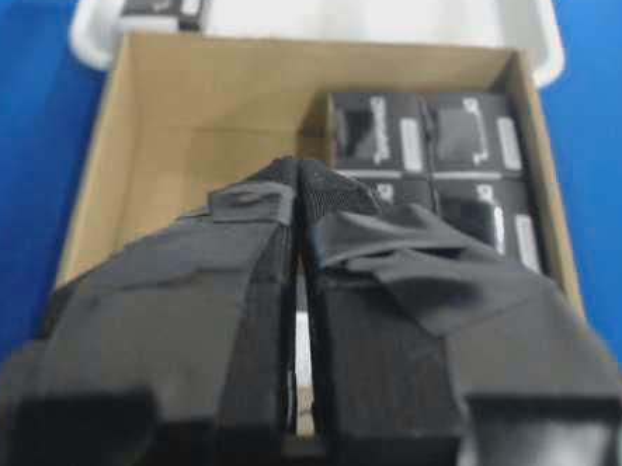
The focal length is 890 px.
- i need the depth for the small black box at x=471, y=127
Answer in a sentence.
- I'd say 452 mm.
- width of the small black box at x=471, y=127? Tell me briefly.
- About 46 mm, judging by the image.
